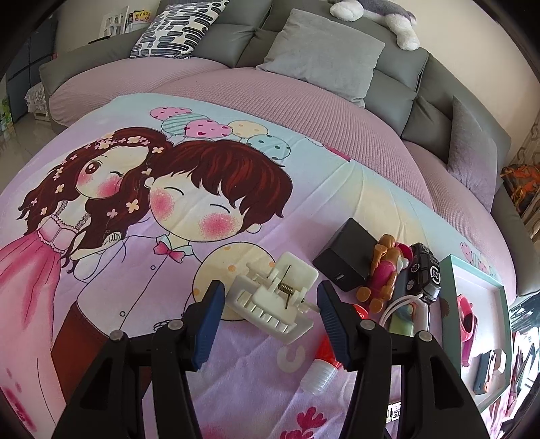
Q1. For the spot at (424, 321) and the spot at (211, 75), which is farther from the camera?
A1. the spot at (211, 75)

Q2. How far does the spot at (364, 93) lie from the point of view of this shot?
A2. approximately 56.6 centimetres

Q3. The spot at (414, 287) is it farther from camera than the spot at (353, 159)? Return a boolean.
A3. false

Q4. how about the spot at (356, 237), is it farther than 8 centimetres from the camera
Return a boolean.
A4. true

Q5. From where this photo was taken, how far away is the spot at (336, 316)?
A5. approximately 8.2 centimetres

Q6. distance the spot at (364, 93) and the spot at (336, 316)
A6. approximately 78.9 centimetres

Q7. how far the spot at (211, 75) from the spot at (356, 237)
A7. approximately 55.9 centimetres

